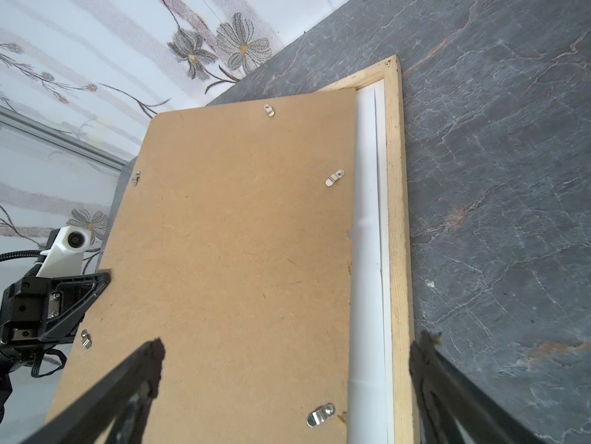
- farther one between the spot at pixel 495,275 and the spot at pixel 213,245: the spot at pixel 213,245
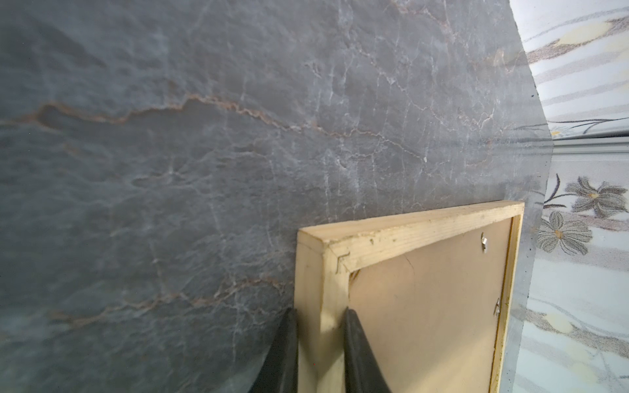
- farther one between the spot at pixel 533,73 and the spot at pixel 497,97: the spot at pixel 533,73
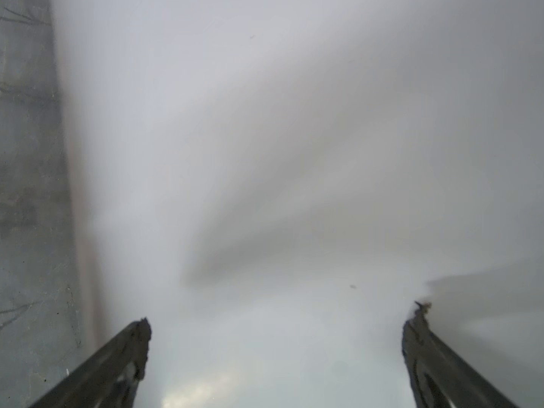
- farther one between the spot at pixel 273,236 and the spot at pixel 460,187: the spot at pixel 273,236
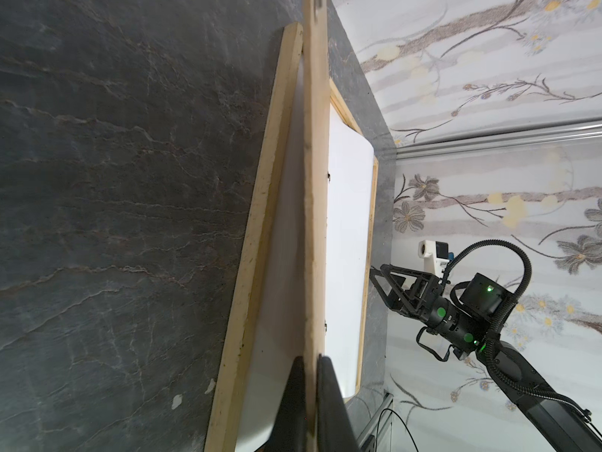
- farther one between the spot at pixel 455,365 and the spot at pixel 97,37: the spot at pixel 455,365
